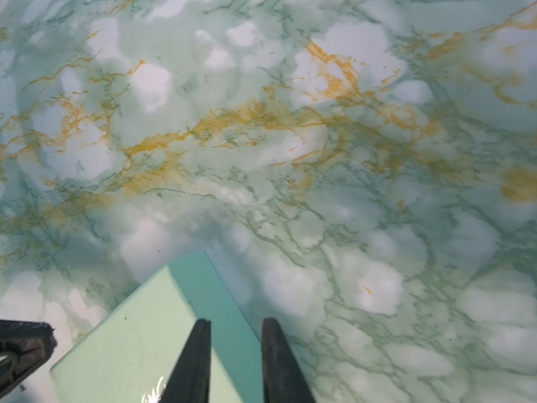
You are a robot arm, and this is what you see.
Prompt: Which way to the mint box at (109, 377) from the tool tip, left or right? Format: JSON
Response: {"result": "left"}

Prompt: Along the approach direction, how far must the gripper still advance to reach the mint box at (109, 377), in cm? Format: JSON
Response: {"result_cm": 2.0}

